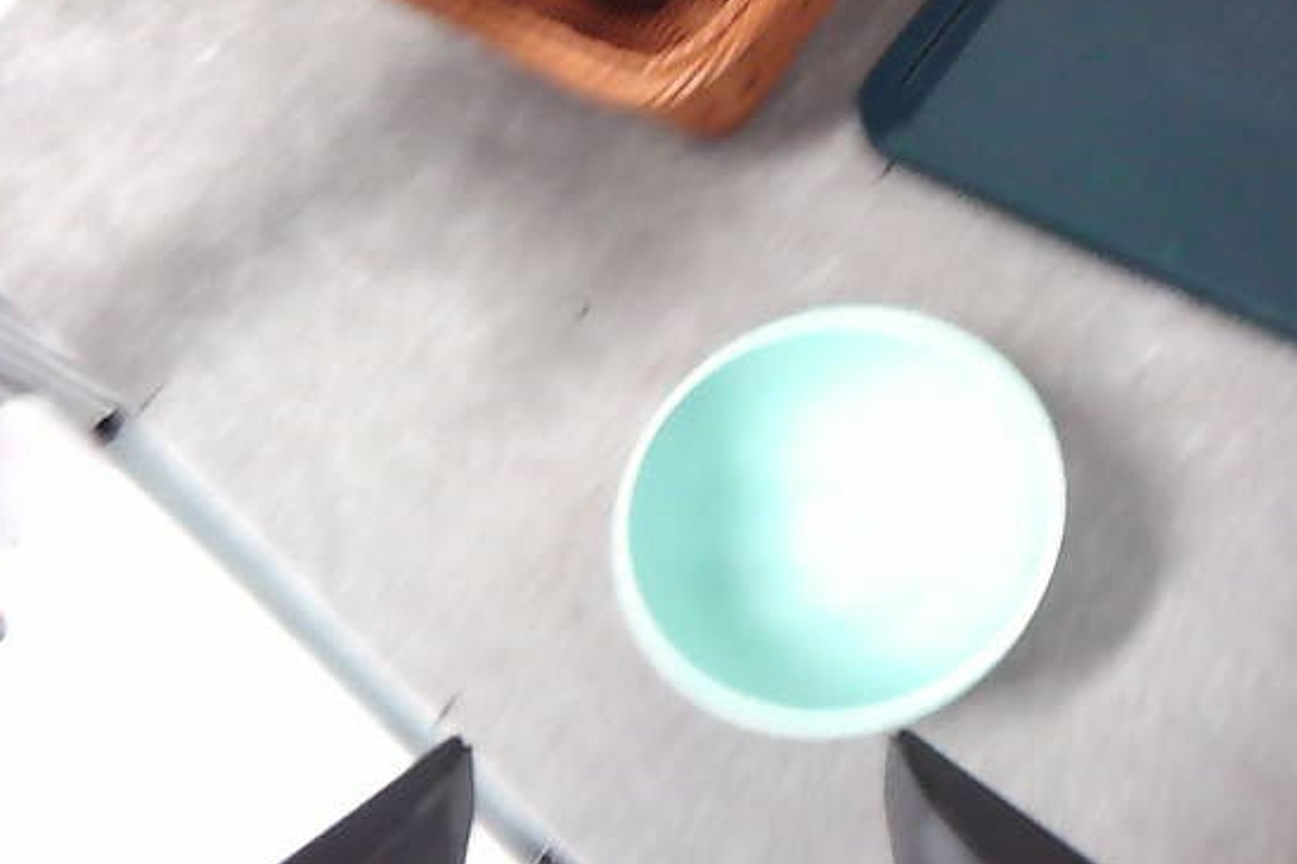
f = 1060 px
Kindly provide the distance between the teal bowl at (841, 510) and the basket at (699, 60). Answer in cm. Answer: 15.3 centimetres.
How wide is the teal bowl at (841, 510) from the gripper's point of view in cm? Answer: 12.5 centimetres.
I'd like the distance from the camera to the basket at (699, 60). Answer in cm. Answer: 34.8 centimetres.
